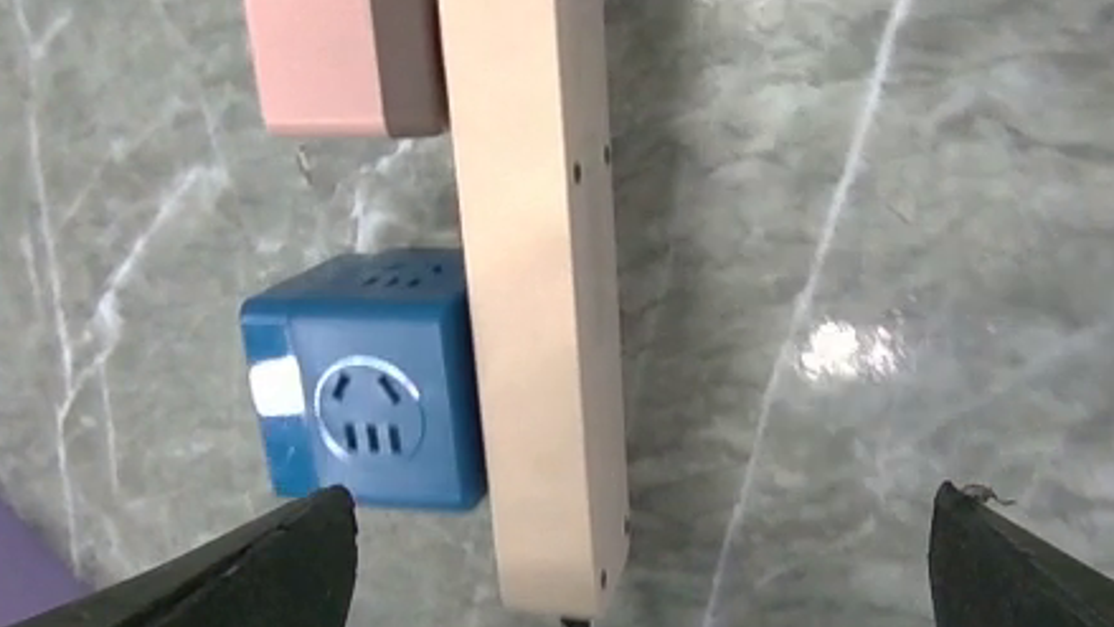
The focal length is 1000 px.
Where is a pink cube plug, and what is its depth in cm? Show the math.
Position in the image: (343, 49)
Edges: (255, 58), (437, 44)
Apparent size = √((437 − 255)² + (58 − 44)²) = 183 px
Physical size ≈ 4.3 cm
Distance from the camera = focal length × physical size ÷ apparent size = 1000 × 4.3 ÷ 183 = 23.5 cm
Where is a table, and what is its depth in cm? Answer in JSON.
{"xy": [1059, 168], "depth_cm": 23.7}
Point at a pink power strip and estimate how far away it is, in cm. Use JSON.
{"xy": [518, 168], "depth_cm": 23.5}
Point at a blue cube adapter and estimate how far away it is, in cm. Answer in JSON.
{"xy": [369, 415], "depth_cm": 26.2}
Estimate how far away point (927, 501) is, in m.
0.279
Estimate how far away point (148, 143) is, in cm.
34.3
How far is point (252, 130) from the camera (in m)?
0.324
